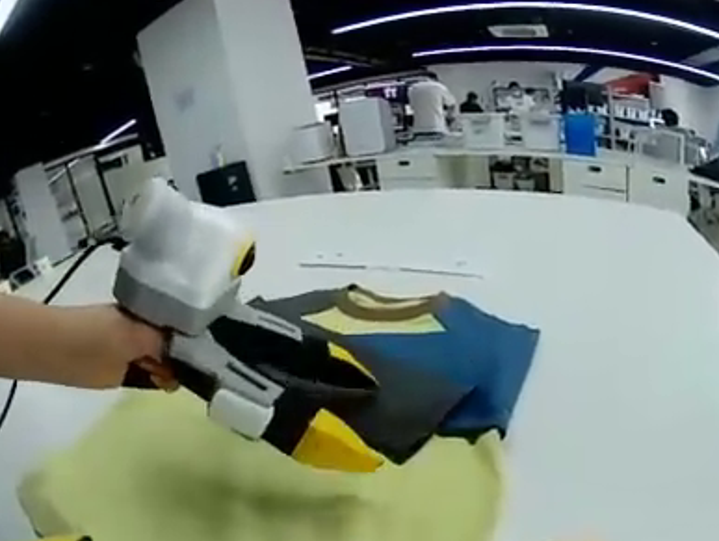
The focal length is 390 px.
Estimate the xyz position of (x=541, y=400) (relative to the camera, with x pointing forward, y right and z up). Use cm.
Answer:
(26.7, 14.4, -9.2)

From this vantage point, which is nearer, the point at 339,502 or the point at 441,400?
the point at 339,502

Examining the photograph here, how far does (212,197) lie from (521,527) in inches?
118.40

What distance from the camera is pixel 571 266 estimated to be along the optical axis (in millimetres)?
501

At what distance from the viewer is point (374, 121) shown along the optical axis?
8.002 feet

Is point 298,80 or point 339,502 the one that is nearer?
point 339,502

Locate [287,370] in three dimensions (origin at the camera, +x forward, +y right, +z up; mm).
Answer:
(264, -51, -70)

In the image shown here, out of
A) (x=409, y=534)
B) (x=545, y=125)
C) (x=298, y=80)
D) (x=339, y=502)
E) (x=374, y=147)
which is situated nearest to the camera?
(x=409, y=534)

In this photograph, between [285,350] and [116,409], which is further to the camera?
[116,409]

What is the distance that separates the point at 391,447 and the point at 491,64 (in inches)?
279.30

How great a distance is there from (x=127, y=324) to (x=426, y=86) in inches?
176.93

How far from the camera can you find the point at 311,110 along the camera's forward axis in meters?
3.336

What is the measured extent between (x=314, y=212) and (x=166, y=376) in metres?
0.844

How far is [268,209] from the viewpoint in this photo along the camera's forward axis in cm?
122.7

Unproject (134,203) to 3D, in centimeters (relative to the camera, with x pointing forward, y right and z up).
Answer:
(18.2, -11.6, 4.2)

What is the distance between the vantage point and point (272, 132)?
294.3cm

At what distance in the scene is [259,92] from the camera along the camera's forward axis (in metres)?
2.823

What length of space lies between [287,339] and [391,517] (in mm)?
138

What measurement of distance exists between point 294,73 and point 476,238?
3.140m

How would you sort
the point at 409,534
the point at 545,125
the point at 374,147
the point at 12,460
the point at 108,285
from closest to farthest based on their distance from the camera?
the point at 409,534 → the point at 12,460 → the point at 108,285 → the point at 545,125 → the point at 374,147

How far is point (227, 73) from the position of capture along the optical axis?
260.1 cm

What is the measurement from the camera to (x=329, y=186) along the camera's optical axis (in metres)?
3.380

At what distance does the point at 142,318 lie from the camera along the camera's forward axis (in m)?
0.197
